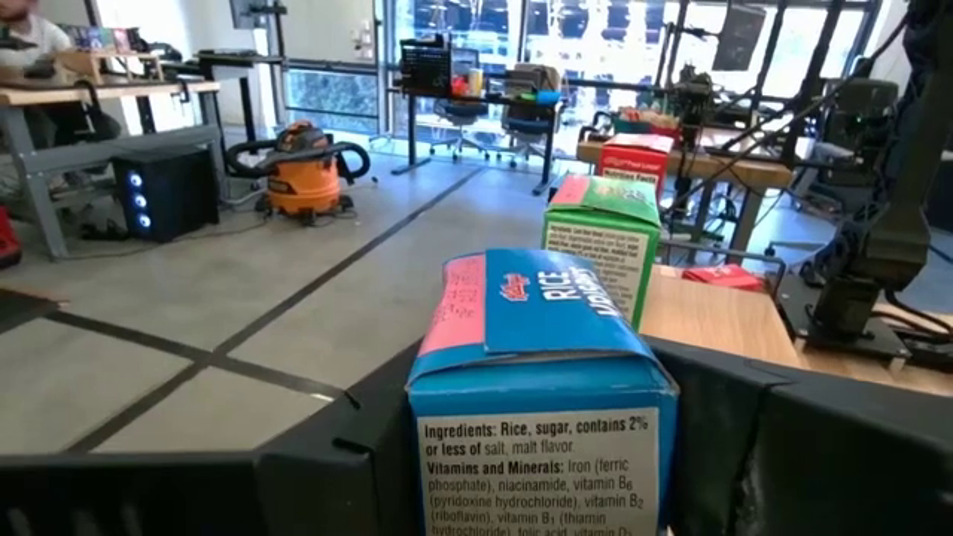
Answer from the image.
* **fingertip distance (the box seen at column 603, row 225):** 0.088 m
